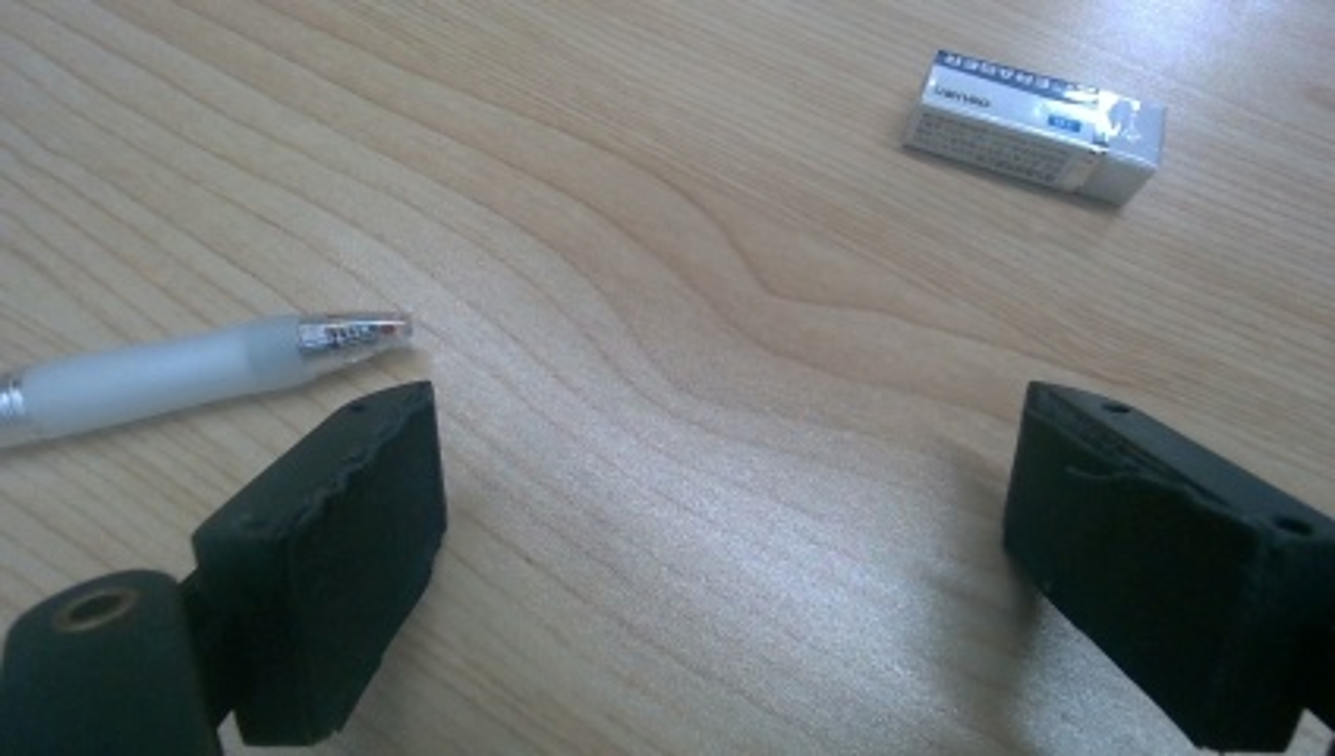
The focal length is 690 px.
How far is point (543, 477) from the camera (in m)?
0.105
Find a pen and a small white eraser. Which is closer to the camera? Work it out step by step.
Pen: pixel (99, 389), depth: about 10.2 cm
Small white eraser: pixel (1028, 124), depth: about 12.5 cm
Comparison: 10.2 < 12.5
Answer: pen
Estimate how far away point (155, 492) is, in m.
0.104
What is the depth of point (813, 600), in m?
0.097
